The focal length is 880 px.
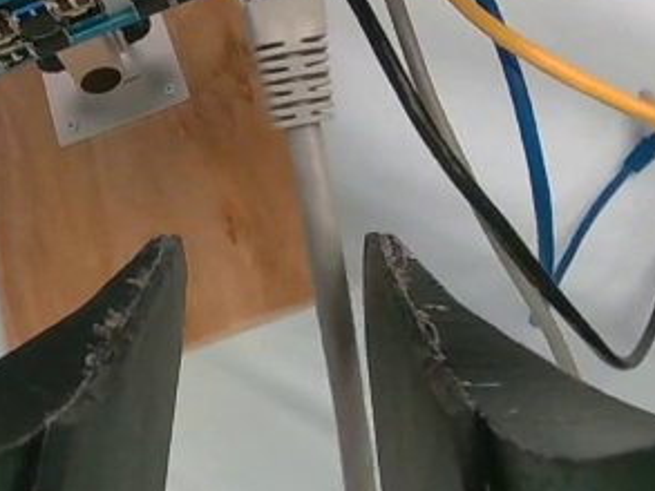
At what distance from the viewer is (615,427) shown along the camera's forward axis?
7.4 cm

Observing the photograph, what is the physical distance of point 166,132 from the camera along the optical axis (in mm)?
605

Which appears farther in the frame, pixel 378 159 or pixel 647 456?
pixel 378 159

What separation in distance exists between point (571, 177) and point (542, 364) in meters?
0.492

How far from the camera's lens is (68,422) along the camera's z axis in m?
0.074

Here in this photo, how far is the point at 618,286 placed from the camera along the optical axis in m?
0.537

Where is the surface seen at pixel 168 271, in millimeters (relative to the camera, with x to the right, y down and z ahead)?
(-23, 4, 128)

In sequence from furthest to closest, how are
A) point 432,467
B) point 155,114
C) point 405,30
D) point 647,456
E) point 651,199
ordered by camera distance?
point 155,114, point 651,199, point 405,30, point 432,467, point 647,456

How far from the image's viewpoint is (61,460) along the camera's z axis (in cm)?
6.8

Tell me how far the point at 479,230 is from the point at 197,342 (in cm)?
19.1

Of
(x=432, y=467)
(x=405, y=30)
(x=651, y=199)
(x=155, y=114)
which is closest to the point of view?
(x=432, y=467)

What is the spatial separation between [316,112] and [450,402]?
0.260 feet

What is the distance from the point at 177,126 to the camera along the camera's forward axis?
0.607m

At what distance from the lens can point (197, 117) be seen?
0.608m

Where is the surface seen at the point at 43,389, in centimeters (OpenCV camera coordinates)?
(-2.7, 1.4, 8.4)

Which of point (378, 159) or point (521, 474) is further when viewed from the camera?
point (378, 159)

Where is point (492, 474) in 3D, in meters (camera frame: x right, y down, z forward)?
(0.012, 0.016, 0.064)

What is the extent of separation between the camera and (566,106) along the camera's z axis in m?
0.581

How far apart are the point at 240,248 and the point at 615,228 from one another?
23.5cm

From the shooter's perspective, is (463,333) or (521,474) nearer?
(521,474)

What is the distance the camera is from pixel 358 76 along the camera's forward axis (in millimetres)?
612

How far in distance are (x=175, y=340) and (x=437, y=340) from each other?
0.049 meters

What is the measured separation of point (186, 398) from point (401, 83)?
12.28 inches
